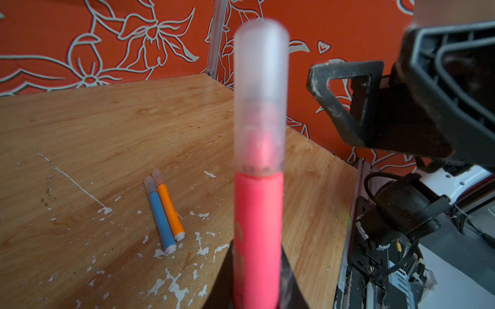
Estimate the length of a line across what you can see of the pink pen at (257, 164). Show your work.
Physical size: about 1.3 cm
Edges: (234, 164), (283, 164)
Size in pixels = 283 - 234 = 49 px
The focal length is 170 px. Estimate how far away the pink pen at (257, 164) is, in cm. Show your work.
Distance from the camera = focal length * physical size / size in pixels = 170 * 1.3 / 49 = 4.5 cm
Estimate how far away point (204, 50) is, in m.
0.758
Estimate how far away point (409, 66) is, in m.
0.066
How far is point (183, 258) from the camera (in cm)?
25.1
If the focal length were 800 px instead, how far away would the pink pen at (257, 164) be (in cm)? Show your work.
Distance from the camera = focal length * physical size / size in pixels = 800 * 1.3 / 49 = 21.2 cm
